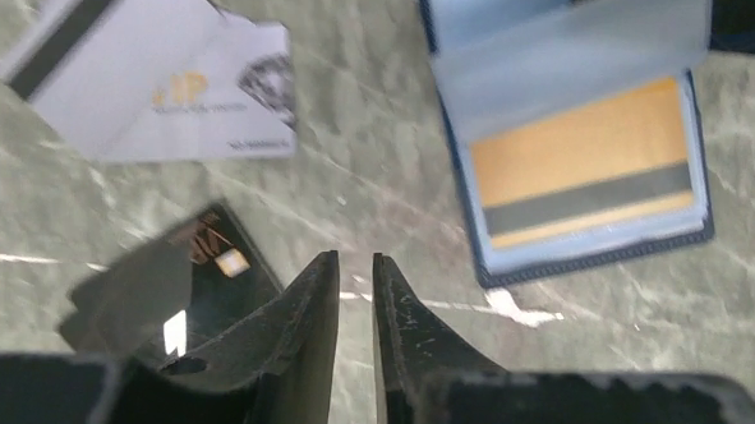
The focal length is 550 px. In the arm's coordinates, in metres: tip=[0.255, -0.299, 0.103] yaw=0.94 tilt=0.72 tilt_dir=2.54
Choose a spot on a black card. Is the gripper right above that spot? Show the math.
Black card: at (197, 271)
Going straight down, the gripper lands at: (369, 205)
Gap right in the image ≈ -0.076 m
Gap up in the image ≈ -0.031 m
Image right, in the arm's axes = (cos(yaw), sin(yaw)) = (cos(0.94), sin(0.94)) = (0.590, 0.808)
Image up, in the arm's axes = (-sin(yaw), cos(yaw)) = (-0.808, 0.590)
Move = gap right × image right + gap up × image up = -0.076 × (0.590, 0.808) + (-0.031) × (-0.808, 0.590) = (-0.020, -0.080) m
Goal = tip + move = (0.255, -0.299) + (-0.020, -0.080) = (0.235, -0.379) m
Length of the move = √((-0.020)² + (-0.080)²) = 0.082 m
Lined up (within 0.02 m)? 0.082 ≥ 0.02, so no
